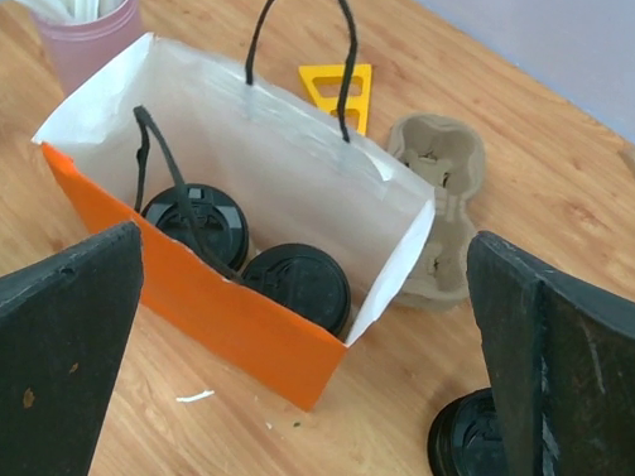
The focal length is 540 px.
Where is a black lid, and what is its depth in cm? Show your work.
Location: (296, 274)
Opposite edges: (259, 254), (350, 305)
Span in pixels = sqrt((350 - 259)^2 + (305 - 254)^2) = 104 px
True span: about 8.3 cm
Distance from the camera = focal length * true span / span in pixels = 540 * 8.3 / 104 = 43.1 cm
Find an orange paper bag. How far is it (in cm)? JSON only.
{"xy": [325, 192], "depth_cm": 39.5}
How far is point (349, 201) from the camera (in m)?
0.38
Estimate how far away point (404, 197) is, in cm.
34.0
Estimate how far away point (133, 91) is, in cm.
36.2
